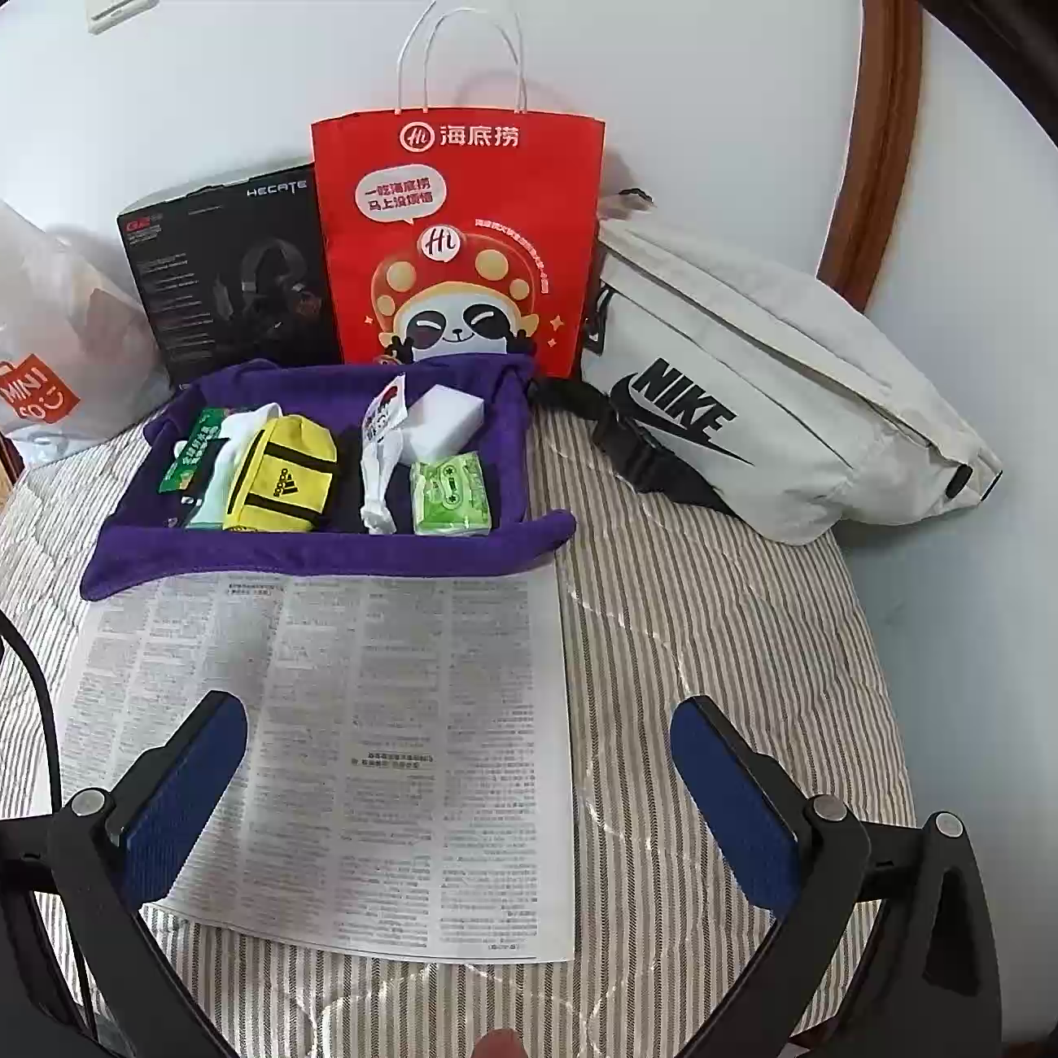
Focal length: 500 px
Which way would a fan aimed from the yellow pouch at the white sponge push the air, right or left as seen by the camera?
right
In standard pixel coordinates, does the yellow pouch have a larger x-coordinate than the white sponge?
no
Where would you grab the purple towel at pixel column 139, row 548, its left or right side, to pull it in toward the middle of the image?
right
